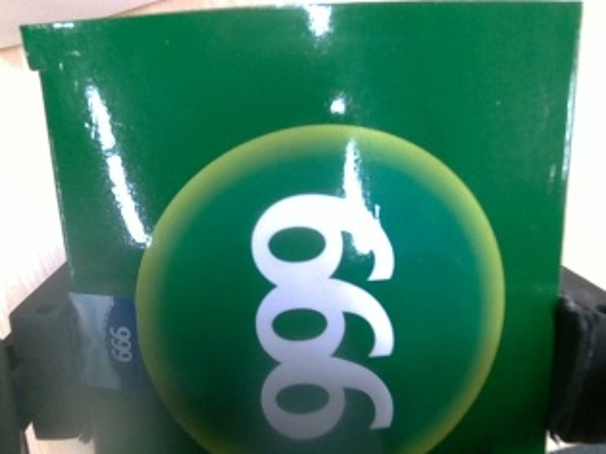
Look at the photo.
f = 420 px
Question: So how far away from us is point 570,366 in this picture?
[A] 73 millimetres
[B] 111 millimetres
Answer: A

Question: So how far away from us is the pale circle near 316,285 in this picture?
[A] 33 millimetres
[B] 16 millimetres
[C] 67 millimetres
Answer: C

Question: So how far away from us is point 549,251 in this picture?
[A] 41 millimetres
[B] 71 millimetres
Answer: B

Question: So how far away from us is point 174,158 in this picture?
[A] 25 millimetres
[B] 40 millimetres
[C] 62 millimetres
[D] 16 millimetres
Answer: C

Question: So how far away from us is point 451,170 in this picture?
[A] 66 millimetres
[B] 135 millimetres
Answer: A

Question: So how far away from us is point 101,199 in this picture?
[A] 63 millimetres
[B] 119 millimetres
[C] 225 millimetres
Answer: A

